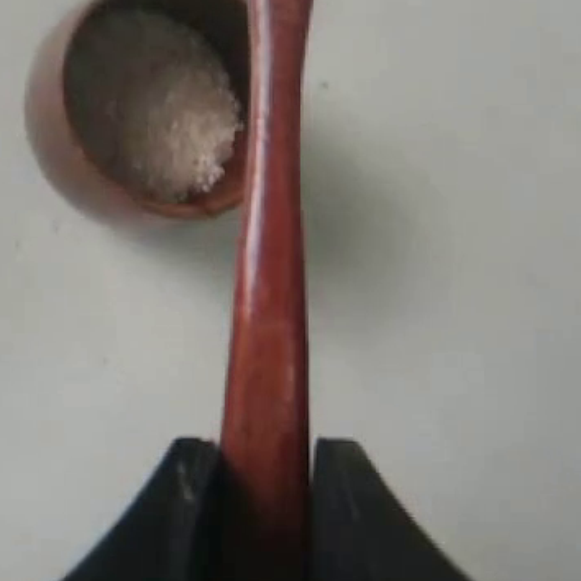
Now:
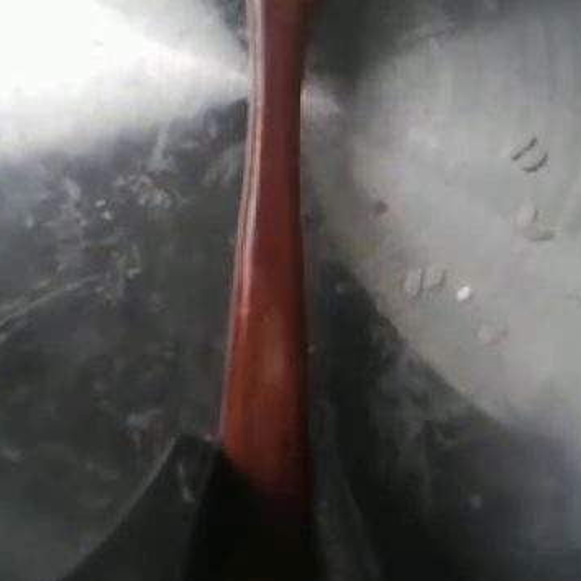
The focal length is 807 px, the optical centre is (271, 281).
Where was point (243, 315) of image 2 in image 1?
moved
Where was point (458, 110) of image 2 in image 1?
out of view
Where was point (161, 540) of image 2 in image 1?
on the gripper
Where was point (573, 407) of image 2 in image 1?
out of view
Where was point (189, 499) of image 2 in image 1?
on the gripper
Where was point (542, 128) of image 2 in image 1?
out of view
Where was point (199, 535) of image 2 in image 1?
on the gripper
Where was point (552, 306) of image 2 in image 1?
out of view
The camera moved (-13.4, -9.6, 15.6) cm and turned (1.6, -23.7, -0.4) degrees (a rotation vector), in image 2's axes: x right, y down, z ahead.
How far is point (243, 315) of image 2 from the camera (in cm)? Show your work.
Match in image 1: it moved, so can't triangulate
Depth ≈ 10.8 cm
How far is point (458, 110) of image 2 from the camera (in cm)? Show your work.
Match in image 1: out of view, so can't triangulate
Depth ≈ 13.1 cm
